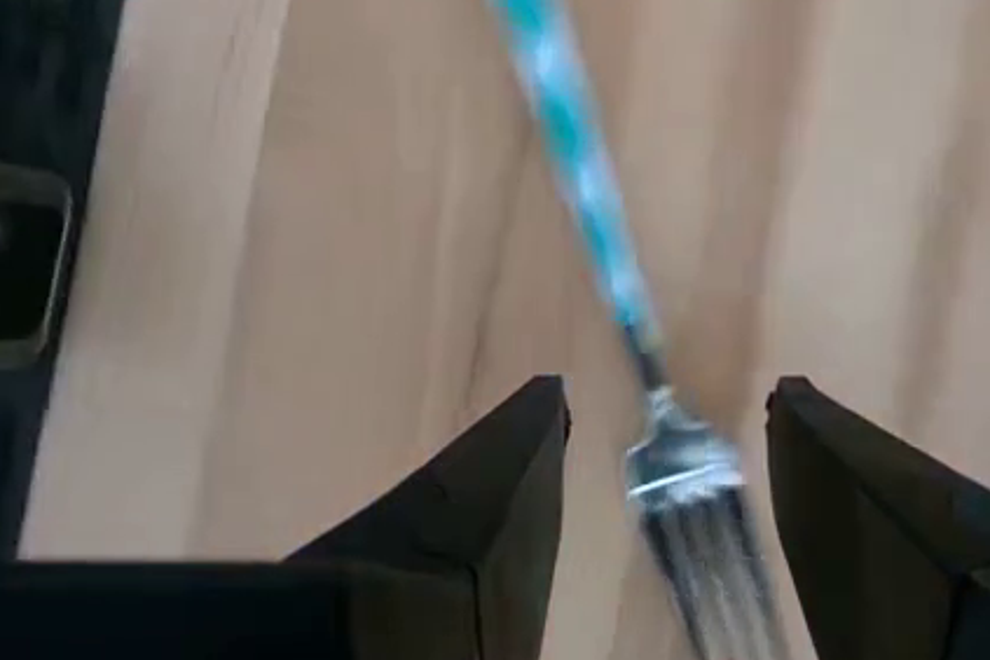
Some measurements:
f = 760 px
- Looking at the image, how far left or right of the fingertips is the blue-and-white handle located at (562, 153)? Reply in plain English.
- That's 0.8 inches to the left.
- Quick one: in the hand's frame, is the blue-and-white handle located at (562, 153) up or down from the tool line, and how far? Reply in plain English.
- A correction of 0.6 inches up.
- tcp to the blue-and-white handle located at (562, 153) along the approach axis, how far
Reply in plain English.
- It's 4.1 inches.
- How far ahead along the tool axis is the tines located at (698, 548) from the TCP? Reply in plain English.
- 2.5 inches more.
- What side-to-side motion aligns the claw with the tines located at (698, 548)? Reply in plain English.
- Just about 0.6 inches to the right.
